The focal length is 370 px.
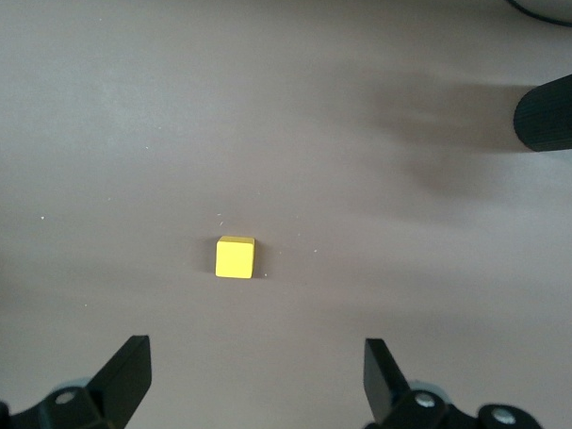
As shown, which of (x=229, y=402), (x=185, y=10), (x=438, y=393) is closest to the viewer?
(x=438, y=393)

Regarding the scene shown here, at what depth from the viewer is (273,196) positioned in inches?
21.18

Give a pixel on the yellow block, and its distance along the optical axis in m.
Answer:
(235, 258), 0.489 m

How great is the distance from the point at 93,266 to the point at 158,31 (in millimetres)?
357

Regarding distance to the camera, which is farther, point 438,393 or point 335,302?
point 335,302

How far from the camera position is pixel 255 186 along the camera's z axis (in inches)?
21.12

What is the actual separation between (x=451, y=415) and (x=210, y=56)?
0.524 m

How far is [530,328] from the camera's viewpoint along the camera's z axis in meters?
0.562

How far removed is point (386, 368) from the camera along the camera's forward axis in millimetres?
122

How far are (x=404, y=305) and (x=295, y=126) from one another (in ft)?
1.039

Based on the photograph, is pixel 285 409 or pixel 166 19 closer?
pixel 166 19

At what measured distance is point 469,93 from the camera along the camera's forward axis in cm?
52.5

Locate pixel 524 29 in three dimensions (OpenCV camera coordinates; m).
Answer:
(0.340, -0.263, 0.516)

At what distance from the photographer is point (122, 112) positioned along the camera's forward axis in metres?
0.523

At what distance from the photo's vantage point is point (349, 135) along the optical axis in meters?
0.530

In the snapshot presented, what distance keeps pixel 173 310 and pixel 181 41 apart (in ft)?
1.294

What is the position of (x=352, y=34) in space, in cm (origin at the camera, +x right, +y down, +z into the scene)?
(9.5, -25.5, 51.5)

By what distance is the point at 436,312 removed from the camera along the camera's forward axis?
55.8cm
